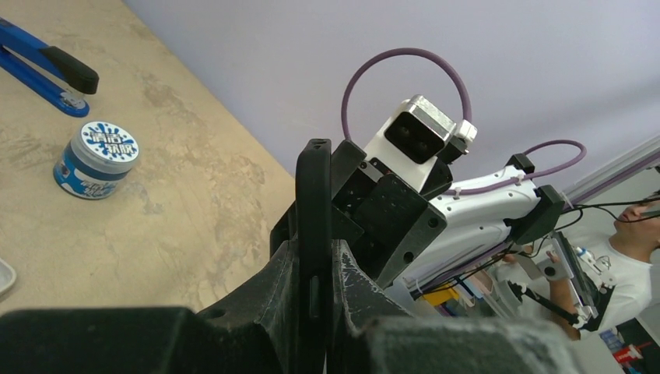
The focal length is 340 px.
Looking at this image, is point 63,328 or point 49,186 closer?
point 63,328

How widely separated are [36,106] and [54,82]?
0.038m

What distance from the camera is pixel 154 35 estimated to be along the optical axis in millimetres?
699

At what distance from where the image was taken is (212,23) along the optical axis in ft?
2.319

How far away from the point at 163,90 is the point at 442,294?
78.8 cm

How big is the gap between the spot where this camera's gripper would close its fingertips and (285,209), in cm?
53.7

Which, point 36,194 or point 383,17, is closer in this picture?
point 36,194

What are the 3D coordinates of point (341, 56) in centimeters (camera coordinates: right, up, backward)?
(1.3, 27.5, -68.8)

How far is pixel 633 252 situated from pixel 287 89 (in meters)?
1.386

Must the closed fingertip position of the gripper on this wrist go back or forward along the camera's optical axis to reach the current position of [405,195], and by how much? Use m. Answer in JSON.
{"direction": "forward", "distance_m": 0.111}

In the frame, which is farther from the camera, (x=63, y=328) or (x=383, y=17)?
(x=383, y=17)

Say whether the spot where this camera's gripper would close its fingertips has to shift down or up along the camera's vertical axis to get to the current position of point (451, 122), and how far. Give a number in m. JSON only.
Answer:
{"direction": "up", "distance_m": 0.076}

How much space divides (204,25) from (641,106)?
0.888m

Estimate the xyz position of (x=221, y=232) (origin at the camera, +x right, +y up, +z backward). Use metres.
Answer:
(-0.173, -0.064, -0.508)

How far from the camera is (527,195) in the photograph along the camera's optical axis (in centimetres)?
43.9

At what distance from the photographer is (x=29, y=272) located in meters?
0.303

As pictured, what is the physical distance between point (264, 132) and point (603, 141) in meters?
0.716

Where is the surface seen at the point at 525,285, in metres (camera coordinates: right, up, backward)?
(0.745, -0.372, -1.296)

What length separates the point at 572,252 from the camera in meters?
0.656

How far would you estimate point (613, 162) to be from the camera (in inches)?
26.39

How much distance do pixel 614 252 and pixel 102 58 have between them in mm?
1670

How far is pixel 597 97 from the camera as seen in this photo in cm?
63.6

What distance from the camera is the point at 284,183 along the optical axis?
28.96 inches

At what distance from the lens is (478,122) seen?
0.692 m

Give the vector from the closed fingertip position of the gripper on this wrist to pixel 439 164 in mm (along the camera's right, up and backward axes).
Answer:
(108, 50, -173)

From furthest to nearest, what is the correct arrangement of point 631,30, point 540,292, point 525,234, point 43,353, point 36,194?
1. point 540,292
2. point 631,30
3. point 525,234
4. point 36,194
5. point 43,353

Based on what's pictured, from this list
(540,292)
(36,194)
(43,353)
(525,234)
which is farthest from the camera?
(540,292)
